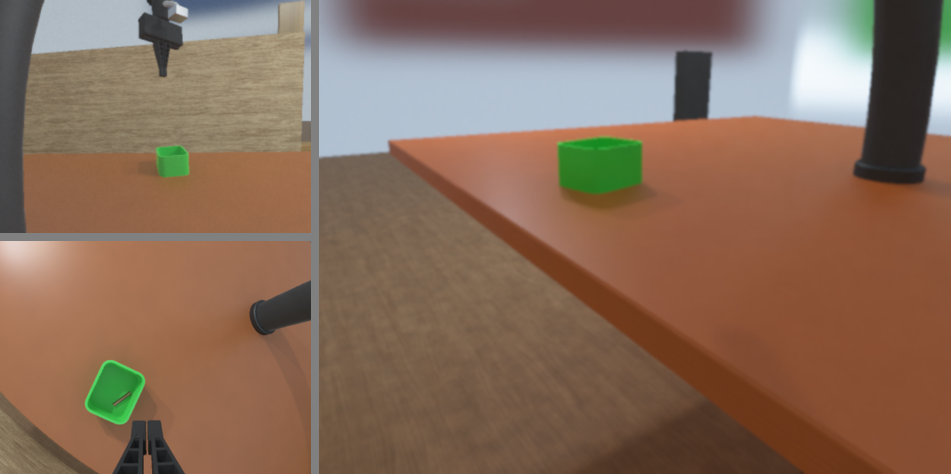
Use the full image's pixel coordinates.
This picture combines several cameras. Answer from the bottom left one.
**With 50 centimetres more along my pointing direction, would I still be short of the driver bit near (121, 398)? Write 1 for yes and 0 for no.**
0

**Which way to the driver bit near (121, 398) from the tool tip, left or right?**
left

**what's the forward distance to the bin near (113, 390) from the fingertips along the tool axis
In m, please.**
0.232

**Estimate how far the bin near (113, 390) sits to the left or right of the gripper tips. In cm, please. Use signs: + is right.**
-5.7

